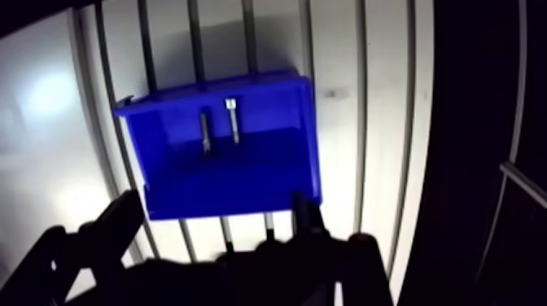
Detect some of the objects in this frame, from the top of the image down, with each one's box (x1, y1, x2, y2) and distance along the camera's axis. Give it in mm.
blue plastic bin: [115, 71, 322, 220]; 297 mm
silver metal bolt: [225, 98, 239, 143]; 274 mm

